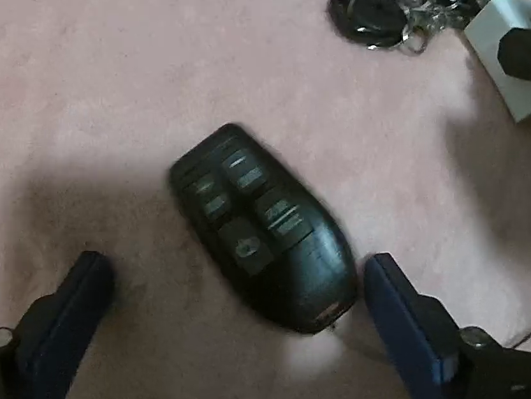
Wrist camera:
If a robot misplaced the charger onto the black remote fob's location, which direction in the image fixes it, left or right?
Right
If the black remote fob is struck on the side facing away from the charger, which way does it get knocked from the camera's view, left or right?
Right
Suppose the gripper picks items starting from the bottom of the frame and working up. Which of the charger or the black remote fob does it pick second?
The charger
